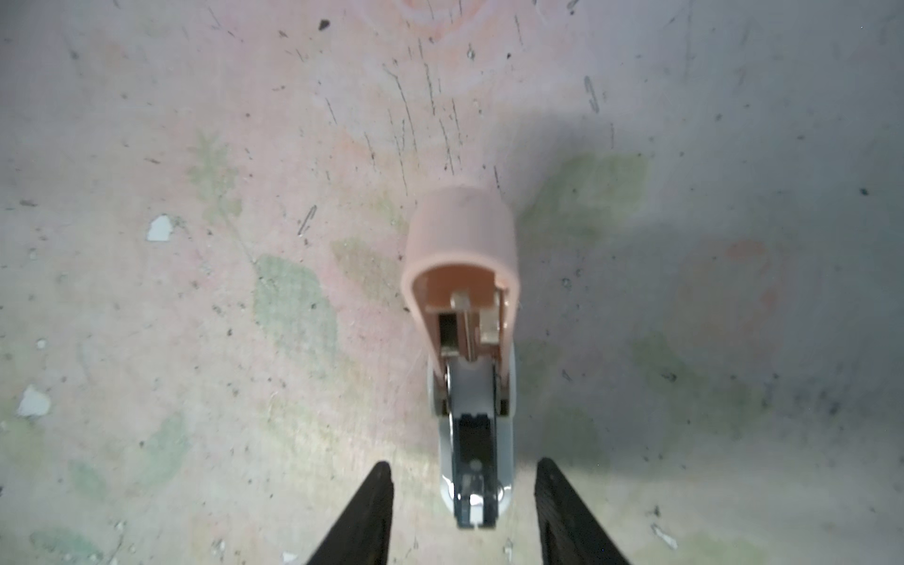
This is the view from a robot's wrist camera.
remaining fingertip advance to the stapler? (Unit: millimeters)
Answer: 12 millimeters
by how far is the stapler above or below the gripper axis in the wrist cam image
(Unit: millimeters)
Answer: 2 millimeters up
